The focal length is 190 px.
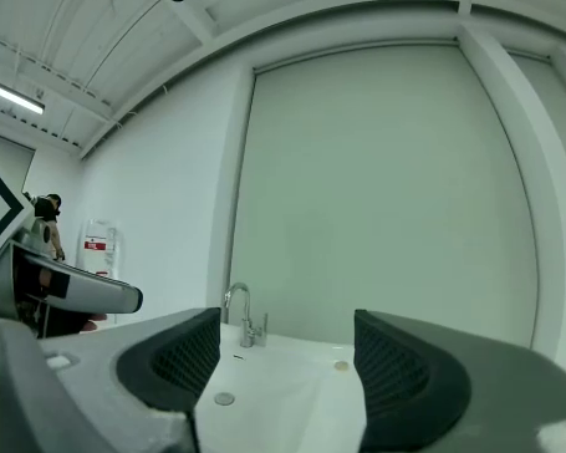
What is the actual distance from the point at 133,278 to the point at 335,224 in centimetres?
132.8

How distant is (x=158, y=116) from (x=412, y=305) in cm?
220.4

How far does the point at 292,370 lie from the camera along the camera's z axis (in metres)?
0.53

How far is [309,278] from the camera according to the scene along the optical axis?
0.80m

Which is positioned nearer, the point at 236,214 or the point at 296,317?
the point at 296,317

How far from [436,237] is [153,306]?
1.48 metres

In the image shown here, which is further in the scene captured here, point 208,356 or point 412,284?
point 412,284

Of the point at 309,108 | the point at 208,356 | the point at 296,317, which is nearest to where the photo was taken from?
the point at 208,356

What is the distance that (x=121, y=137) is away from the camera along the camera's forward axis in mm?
1679

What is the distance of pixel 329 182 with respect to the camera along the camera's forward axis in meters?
0.84

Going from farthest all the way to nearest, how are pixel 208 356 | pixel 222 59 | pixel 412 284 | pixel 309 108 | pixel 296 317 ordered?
pixel 222 59
pixel 309 108
pixel 296 317
pixel 412 284
pixel 208 356

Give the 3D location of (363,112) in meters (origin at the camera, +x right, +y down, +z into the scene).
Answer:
(0.418, -0.584, 0.834)

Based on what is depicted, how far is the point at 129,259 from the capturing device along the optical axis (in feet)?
3.68

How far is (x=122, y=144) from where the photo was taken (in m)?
1.60

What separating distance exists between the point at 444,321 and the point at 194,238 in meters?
1.17

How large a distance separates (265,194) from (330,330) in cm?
70.4

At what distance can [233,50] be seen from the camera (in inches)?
44.92

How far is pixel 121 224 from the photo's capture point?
4.127 feet

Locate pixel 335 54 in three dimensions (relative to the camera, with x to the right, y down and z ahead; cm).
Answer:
(35.5, -115.6, 96.7)

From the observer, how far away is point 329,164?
855 mm

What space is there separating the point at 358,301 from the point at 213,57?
2.04 meters

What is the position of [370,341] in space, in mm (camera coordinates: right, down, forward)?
(40, 53, 75)
